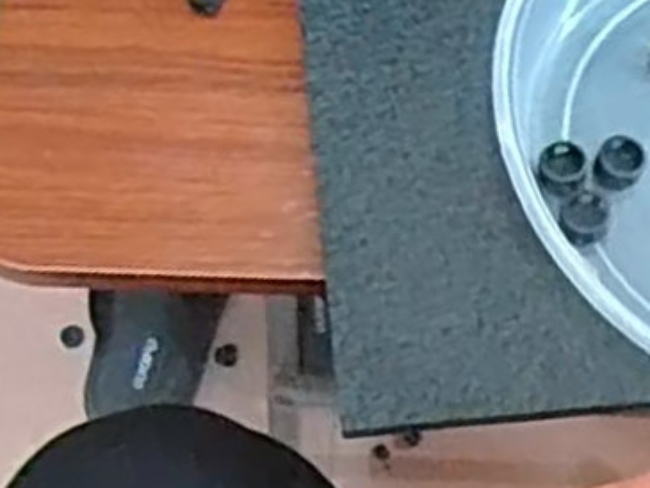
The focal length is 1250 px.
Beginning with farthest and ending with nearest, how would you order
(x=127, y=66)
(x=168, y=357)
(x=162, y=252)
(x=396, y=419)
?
(x=168, y=357) → (x=127, y=66) → (x=162, y=252) → (x=396, y=419)

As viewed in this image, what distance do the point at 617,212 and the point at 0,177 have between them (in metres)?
0.227

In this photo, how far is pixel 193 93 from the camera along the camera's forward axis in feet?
1.602

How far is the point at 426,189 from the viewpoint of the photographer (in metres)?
0.446

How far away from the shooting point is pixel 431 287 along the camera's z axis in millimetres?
425

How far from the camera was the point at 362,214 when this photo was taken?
44.1 centimetres

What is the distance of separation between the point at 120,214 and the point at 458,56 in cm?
14.1

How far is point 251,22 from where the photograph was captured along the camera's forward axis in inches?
19.86

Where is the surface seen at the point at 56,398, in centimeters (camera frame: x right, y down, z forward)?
(-21.7, 12.5, 102.5)

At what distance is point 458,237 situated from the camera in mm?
434

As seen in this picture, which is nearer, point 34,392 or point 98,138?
point 98,138

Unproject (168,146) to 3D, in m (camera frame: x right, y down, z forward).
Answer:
(-0.059, -0.037, 0.476)

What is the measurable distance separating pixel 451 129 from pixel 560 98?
4.3 centimetres

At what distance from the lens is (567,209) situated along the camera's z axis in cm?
43.5

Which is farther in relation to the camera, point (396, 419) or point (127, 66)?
point (127, 66)

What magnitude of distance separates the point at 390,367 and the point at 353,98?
0.365ft

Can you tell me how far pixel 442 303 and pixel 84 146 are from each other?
0.154 metres

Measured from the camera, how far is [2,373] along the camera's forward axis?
1.055 metres

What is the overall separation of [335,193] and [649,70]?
0.129m

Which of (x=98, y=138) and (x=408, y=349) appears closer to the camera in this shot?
(x=408, y=349)

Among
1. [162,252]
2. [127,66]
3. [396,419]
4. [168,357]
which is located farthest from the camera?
[168,357]

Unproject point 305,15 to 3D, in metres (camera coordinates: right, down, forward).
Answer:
(-0.008, -0.090, 0.490)

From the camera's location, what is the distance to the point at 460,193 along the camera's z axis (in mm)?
444
